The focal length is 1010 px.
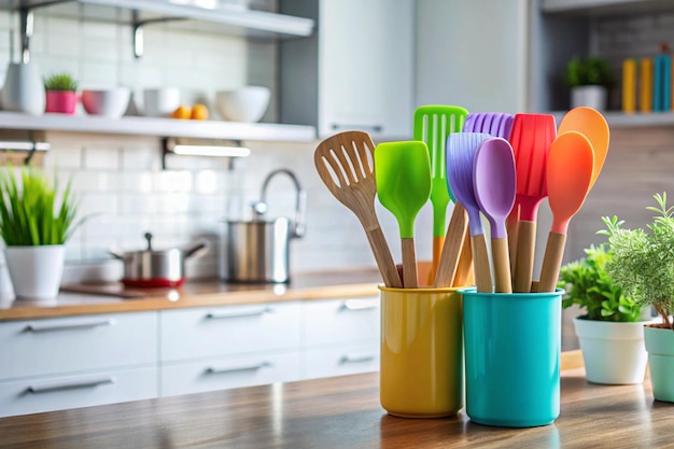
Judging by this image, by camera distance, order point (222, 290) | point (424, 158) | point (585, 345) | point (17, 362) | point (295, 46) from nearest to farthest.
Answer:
point (424, 158) → point (585, 345) → point (17, 362) → point (222, 290) → point (295, 46)

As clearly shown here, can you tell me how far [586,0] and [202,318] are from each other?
88.0 inches

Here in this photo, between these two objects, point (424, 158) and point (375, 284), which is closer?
point (424, 158)

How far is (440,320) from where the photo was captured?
1586 mm

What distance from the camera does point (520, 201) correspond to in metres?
1.61

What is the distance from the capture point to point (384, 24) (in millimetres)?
4758

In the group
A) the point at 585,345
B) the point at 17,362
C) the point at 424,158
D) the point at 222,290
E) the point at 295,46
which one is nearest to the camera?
the point at 424,158

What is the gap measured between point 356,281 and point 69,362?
142 cm

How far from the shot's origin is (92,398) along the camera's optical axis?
3389 mm

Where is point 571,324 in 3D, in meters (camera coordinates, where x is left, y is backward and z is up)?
(-1.01, -4.33, -0.43)

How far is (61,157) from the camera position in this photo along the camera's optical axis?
4.04m

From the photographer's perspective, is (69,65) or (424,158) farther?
(69,65)

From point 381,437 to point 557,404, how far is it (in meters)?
0.29

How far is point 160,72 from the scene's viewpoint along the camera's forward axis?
4.35 meters

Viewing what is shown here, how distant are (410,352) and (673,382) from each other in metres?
0.48

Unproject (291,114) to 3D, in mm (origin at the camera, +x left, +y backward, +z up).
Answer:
(213, -4684, 511)

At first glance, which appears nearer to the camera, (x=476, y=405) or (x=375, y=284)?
(x=476, y=405)

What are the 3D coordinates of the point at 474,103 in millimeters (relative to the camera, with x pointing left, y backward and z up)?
(-649, -4758, 570)

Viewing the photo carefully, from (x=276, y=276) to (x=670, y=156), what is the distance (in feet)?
6.23

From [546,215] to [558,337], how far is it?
10.4 ft

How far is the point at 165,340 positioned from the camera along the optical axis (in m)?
3.56

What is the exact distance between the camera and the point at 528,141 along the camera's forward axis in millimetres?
1591

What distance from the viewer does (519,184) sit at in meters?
1.59
